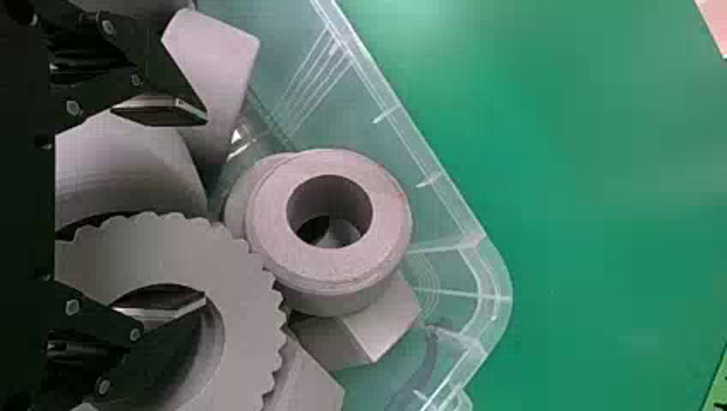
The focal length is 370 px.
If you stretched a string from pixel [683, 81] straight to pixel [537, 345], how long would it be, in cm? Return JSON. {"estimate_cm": 58.8}
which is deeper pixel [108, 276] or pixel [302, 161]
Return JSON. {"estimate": "pixel [302, 161]"}
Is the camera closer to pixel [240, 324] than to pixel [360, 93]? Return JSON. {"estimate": true}
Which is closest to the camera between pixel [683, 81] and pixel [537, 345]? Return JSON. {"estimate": "pixel [537, 345]"}
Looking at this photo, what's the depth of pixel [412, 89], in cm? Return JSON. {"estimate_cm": 42.3}
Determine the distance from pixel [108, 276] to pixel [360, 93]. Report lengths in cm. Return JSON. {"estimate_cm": 15.7}
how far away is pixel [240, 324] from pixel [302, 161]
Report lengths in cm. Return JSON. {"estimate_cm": 10.1}
